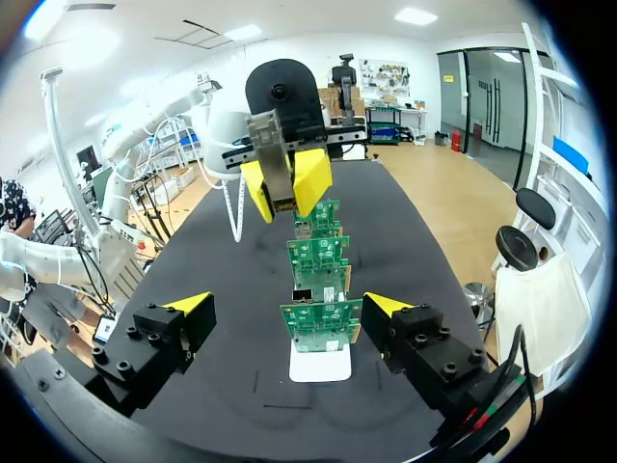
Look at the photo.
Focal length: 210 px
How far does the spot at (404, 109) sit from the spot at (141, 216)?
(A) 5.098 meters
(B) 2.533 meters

A

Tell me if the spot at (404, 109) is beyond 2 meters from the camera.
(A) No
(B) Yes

B

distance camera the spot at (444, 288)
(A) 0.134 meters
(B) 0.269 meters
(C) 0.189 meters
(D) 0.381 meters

B

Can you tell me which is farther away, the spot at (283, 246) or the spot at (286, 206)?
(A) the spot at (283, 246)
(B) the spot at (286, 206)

A

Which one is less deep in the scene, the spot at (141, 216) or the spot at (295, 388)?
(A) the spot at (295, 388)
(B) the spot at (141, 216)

A

